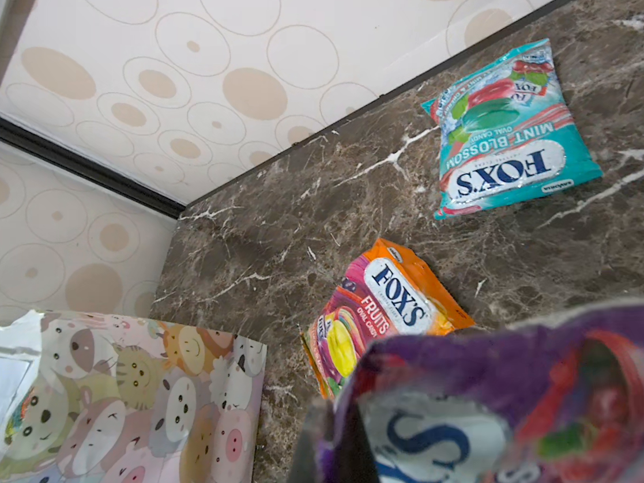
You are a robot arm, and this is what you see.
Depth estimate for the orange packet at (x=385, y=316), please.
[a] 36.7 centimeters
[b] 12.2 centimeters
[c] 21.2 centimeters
[a]

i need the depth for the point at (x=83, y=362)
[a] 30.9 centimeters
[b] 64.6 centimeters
[a]

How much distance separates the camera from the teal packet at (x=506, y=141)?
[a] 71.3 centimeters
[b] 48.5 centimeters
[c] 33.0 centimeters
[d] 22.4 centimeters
[c]

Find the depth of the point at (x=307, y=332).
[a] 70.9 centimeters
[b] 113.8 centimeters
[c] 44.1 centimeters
[c]

